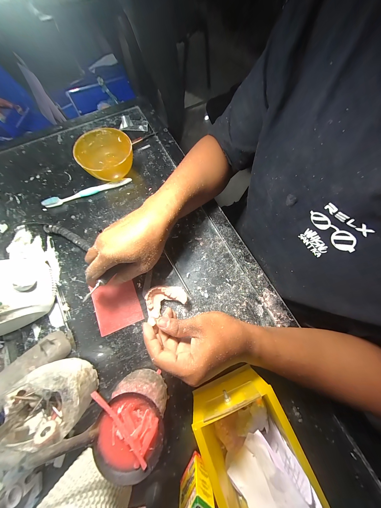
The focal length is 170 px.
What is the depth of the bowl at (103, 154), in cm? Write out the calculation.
Edges: (72, 154), (133, 154)
True size across the view: about 13.0 cm
Size in the image = 133 - 72 = 61 px
Distance = focal length * true size / size in the image = 170 * 13.0 / 61 = 36.2 cm
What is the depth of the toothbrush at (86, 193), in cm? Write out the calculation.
Edges: (41, 204), (131, 181)
True size across the view: about 20.4 cm
Size in the image = sqrt((131 - 41)^2 + (204 - 181)^2) = 93 px
Distance = focal length * true size / size in the image = 170 * 20.4 / 93 = 37.3 cm
